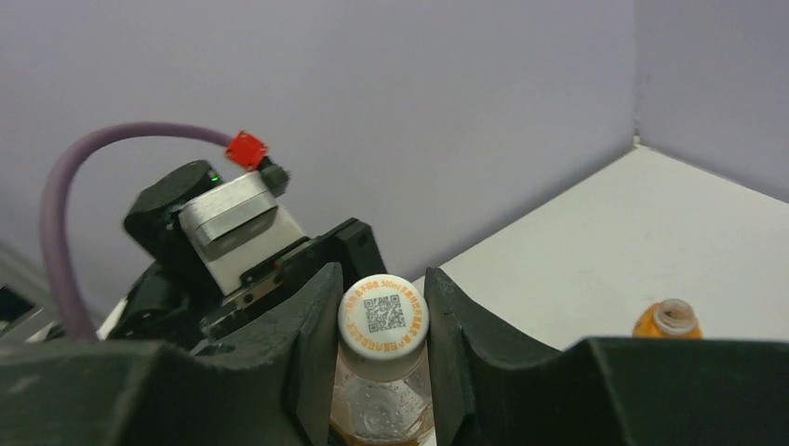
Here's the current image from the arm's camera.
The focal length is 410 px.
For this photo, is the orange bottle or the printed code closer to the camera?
The printed code
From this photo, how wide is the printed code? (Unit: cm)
1.2 centimetres
